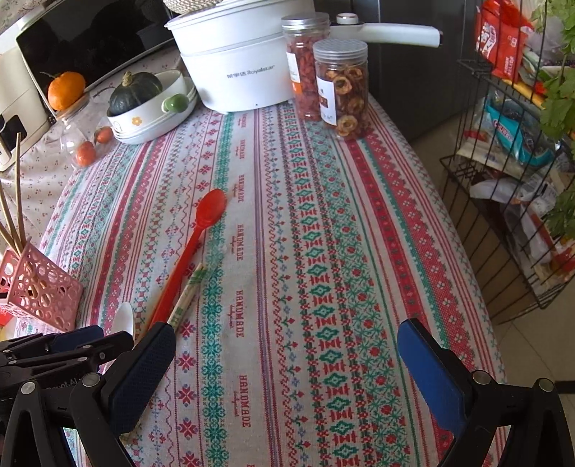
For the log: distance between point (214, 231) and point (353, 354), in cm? 17.7 centimeters
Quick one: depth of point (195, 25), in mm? 246 millimeters
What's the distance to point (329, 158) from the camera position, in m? 0.297 meters
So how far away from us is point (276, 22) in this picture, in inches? 10.0 inches
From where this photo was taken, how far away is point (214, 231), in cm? 26.5 centimeters
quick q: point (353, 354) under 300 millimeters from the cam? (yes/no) yes
